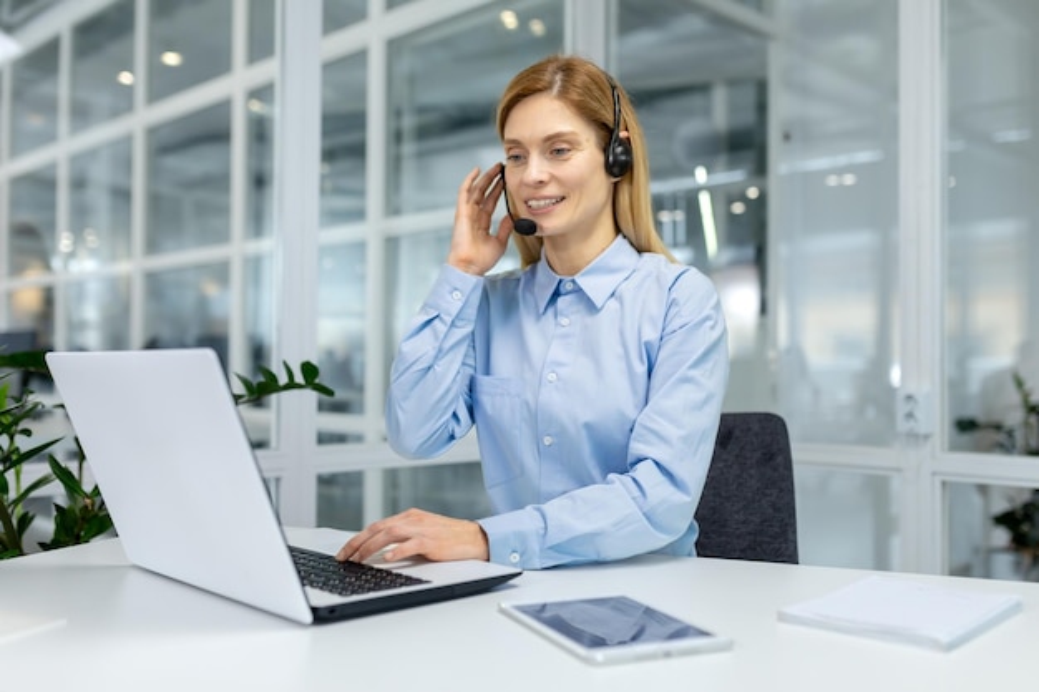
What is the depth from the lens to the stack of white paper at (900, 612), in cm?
103.9
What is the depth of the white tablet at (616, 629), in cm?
96.4
